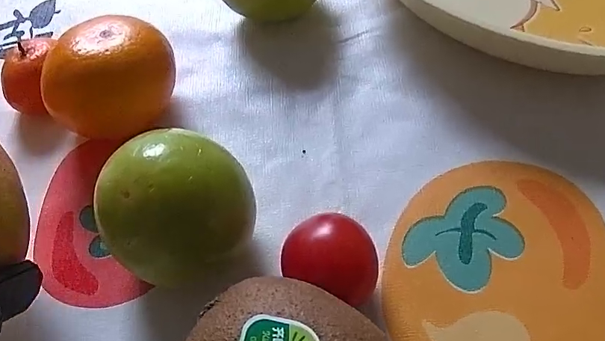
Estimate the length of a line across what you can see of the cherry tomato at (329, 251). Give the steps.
True size ≈ 3.1 cm
Endpoints: (289, 235), (378, 272)
Size in the image = √((378 − 289)² + (272 − 235)²) = 96 px
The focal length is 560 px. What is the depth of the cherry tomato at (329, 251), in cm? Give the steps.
Depth = focal length × true size ÷ size in the image = 560 × 3.1 ÷ 96 = 18.1 cm
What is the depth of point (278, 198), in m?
0.214
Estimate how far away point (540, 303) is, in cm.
18.3
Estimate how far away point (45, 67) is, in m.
0.212
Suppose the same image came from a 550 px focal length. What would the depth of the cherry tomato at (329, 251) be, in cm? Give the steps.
Depth = focal length × true size ÷ size in the image = 550 × 3.1 ÷ 96 = 17.8 cm
